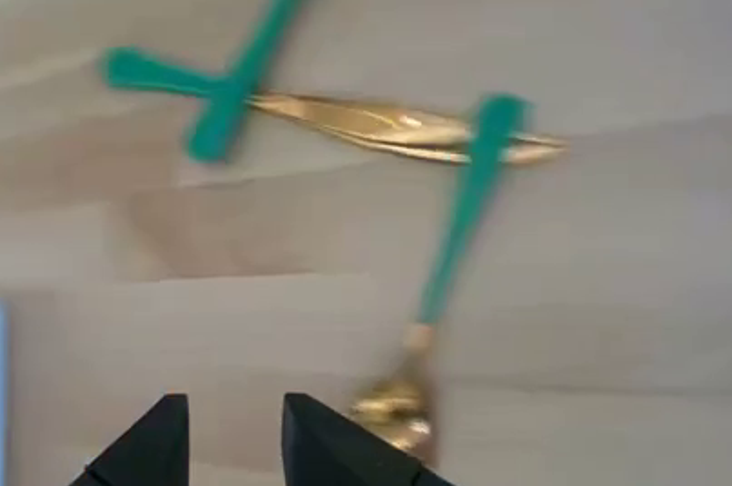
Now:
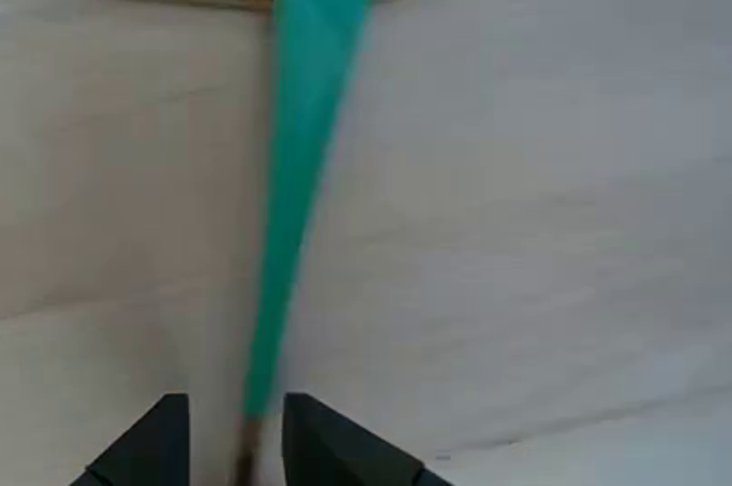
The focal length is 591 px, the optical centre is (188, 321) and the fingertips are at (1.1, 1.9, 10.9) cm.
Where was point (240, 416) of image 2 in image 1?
[416, 322]
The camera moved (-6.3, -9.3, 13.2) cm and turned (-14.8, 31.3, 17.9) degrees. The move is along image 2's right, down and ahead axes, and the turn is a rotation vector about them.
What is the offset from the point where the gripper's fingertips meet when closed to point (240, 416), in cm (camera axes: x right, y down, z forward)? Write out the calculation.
In image 1: (416, 322)
Lens distortion: small
Corrected for the turn = (416, 322) rotated by (14.8, -31.3, -17.9) degrees = (52, 149)
Shift in y = 149 - 416 = -267 px
Pixels from centre = 149 - 321 = -172 px
Depth = (focal length · move down - pixels from centre · move ahead) / shift = (591 · (-9.3) - (-172) · 13.2) / (-267) = (-5496.3 - (-2270.4)) / (-267) = -3225.9 / (-267) = 12.1 cm
Right of the camera = (x - centre x) · depth / focal length = (240 - 188) · 12.1 / 591 = 1.1 cm
Down from the camera = (y - centre y) · depth / focal length = (416 - 321) · 12.1 / 591 = 1.9 cm
From the fingertips = (right, down, depth) - fingertips = (1.1, 1.9, 12.1) - (1.1, 1.9, 10.9) = (0.0, 0.0, 1.2) cm
Between the fingers? maybe
